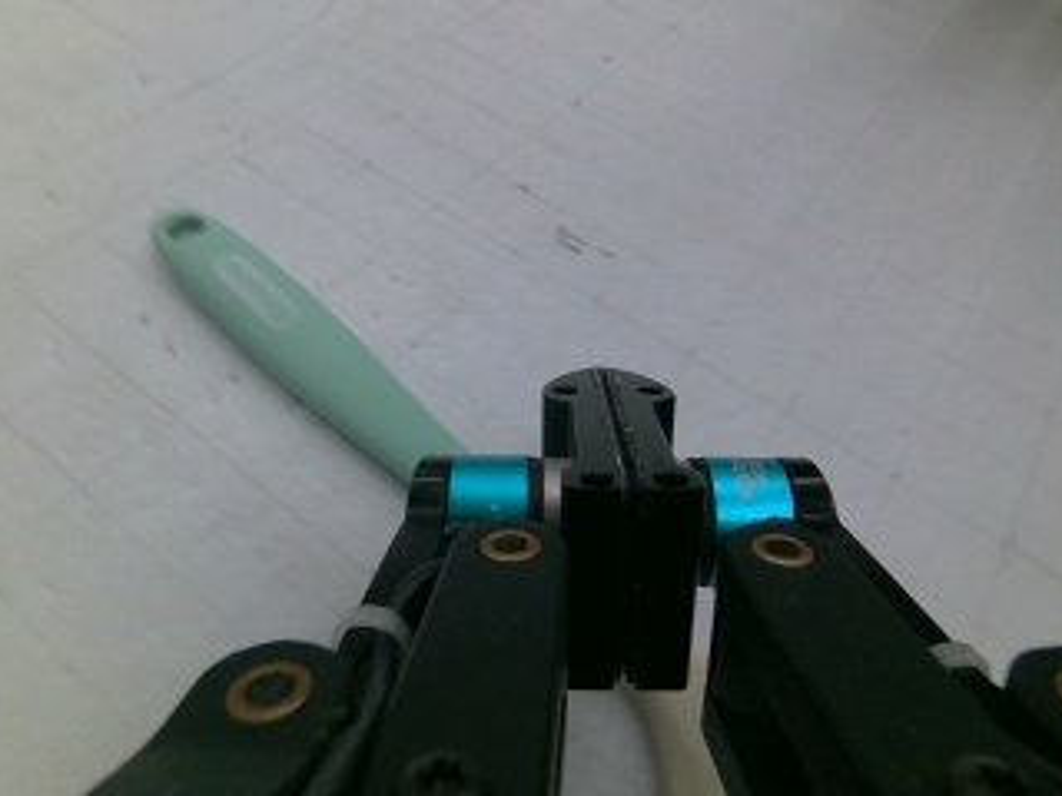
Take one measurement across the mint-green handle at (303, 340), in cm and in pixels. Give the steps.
True size ≈ 1.7 cm
Edge pixels: (271, 373), (330, 314)
Size in pixels = √((330 − 271)² + (373 − 314)²) = 83 px
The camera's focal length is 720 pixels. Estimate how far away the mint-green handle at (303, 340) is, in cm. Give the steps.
Distance from the camera = focal length × true size / size in pixels = 720 × 1.7 / 83 = 14.7 cm
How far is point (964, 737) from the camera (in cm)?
4.6
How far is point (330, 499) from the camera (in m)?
0.130
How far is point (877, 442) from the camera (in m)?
0.151
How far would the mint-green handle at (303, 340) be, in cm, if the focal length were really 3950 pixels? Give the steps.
Distance from the camera = focal length × true size / size in pixels = 3950 × 1.7 / 83 = 80.9 cm
